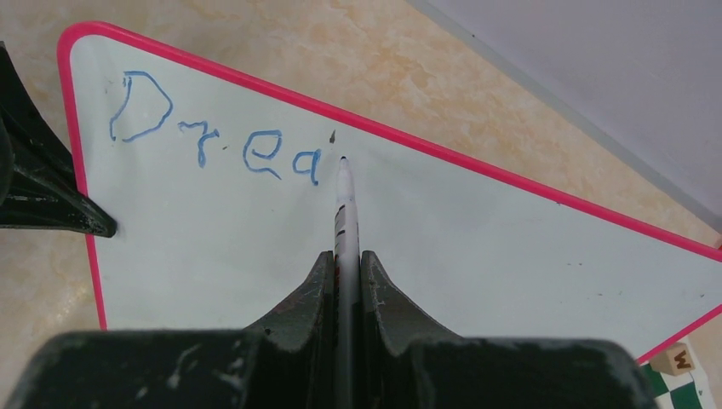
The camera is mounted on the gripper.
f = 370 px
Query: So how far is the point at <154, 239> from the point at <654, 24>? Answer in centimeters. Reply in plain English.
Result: Looks like 48.0 centimetres.
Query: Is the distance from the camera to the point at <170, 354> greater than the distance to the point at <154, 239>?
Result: No
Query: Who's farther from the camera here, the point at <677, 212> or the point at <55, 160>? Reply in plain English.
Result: That's the point at <677, 212>.
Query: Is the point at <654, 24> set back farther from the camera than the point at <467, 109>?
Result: No
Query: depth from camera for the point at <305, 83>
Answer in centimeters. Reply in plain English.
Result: Maybe 45.2 centimetres.
